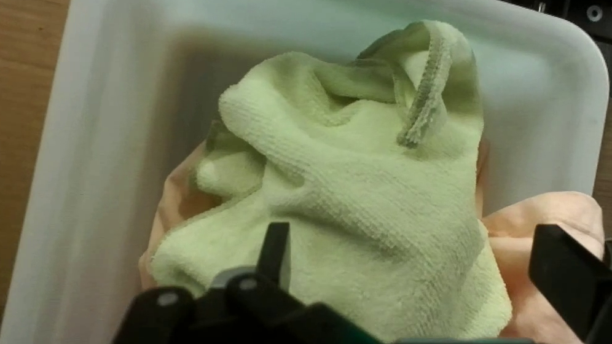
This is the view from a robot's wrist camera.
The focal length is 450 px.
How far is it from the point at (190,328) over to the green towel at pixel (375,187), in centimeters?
11.5 cm
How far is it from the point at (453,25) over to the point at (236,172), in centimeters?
14.1 cm
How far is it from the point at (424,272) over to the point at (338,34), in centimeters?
15.6 cm
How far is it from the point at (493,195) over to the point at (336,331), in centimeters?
24.5 cm
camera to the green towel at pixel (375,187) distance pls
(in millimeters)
200 mm
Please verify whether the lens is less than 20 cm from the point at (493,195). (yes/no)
no
